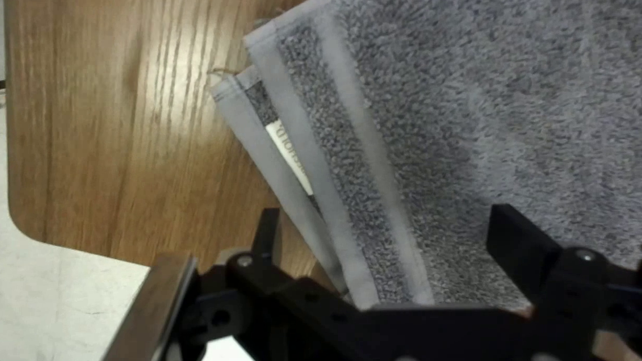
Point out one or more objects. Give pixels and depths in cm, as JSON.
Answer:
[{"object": "white tag", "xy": [290, 157], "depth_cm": 18.6}]

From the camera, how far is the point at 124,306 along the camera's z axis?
1099mm

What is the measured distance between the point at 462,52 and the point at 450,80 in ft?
0.041

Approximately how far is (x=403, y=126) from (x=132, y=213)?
144 millimetres

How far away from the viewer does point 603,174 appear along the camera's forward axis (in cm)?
18.0

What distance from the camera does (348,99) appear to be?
0.169 metres

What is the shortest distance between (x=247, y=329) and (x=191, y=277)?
25 mm

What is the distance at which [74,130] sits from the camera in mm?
185

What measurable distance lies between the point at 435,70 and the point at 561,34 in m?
0.052

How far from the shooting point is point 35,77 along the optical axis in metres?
0.176

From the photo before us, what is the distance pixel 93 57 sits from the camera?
17.2 cm

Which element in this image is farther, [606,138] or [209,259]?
[209,259]

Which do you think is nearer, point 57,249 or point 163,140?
point 163,140

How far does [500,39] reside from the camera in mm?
159

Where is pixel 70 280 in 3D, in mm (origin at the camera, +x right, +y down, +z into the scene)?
(-696, 278, 1071)

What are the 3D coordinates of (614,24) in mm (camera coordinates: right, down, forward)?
(120, -64, 156)

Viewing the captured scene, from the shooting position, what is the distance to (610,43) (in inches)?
6.25

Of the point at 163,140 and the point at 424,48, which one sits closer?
the point at 424,48
